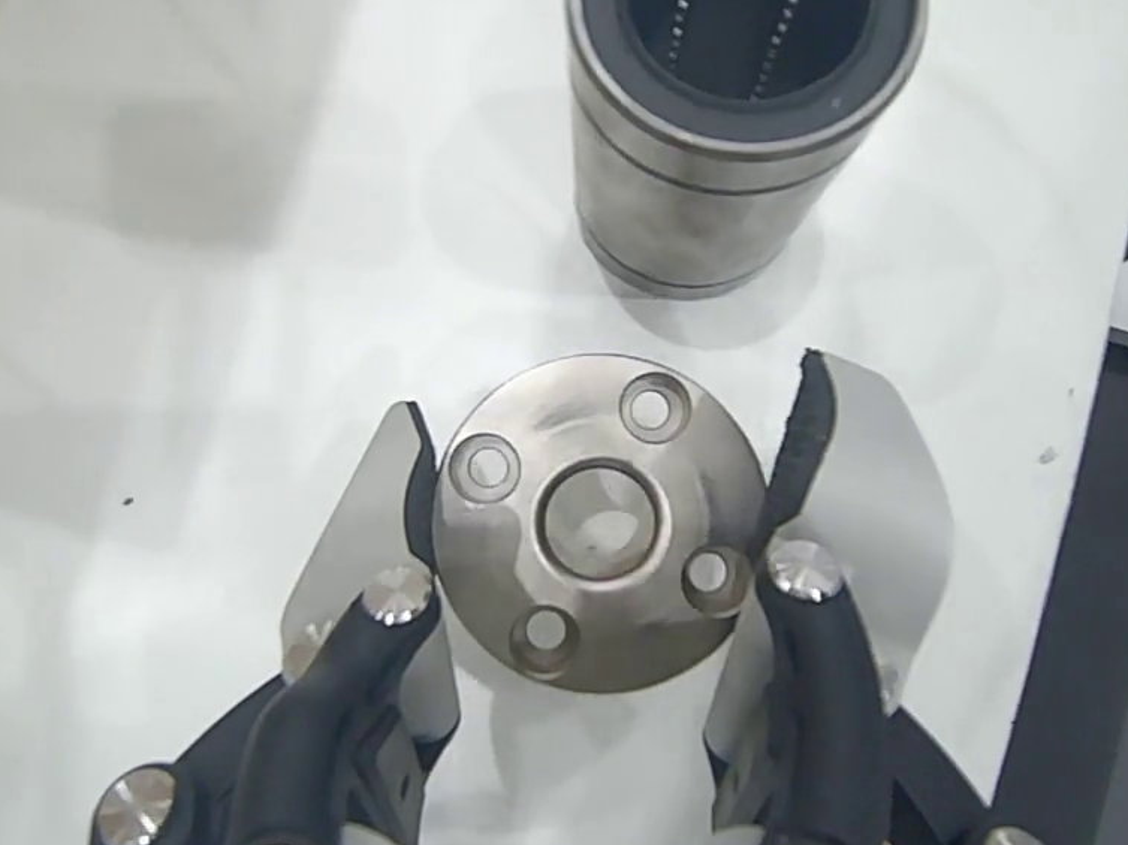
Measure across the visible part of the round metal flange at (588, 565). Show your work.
Actual size ≈ 5.6 cm
Edge pixels: (569, 688), (622, 355)
Size in the image = √((622 - 569)² + (688 - 355)²) = 337 px
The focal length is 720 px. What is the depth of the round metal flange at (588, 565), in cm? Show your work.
Distance from the camera = focal length · actual size / size in the image = 720 · 5.6 / 337 = 12.0 cm
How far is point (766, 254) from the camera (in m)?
0.147
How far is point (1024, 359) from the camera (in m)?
0.158
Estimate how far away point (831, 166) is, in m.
0.108
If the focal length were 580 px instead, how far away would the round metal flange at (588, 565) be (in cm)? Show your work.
Distance from the camera = focal length · actual size / size in the image = 580 · 5.6 / 337 = 9.6 cm
